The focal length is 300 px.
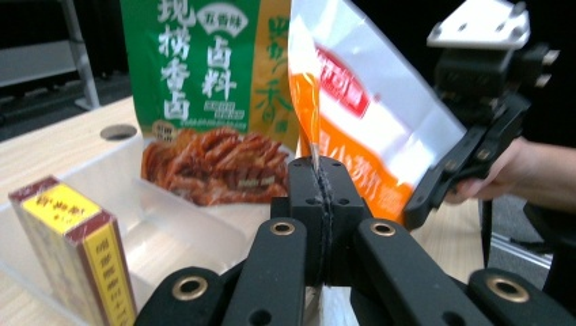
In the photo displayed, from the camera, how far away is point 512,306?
51 mm

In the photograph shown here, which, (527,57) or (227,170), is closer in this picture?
(527,57)

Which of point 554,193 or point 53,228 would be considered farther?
point 554,193

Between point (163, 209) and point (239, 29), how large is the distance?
17.8 centimetres

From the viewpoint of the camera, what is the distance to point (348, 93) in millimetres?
160

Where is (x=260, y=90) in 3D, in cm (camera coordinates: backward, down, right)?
(-27.0, -6.6, -2.4)

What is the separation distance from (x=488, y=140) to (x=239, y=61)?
0.197 meters

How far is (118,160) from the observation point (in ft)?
0.859

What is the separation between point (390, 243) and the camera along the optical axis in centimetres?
6.6

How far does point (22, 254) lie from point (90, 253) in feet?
0.349

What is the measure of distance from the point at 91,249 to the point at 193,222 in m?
0.118

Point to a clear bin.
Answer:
[169,238]

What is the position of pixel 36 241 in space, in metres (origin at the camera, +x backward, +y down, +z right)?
(-0.173, 0.047, -0.149)

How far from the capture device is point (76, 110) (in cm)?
163.4

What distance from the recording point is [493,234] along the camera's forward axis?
4.139 feet

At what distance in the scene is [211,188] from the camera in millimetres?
310

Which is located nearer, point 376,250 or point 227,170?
point 376,250

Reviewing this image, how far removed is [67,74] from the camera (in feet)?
5.737
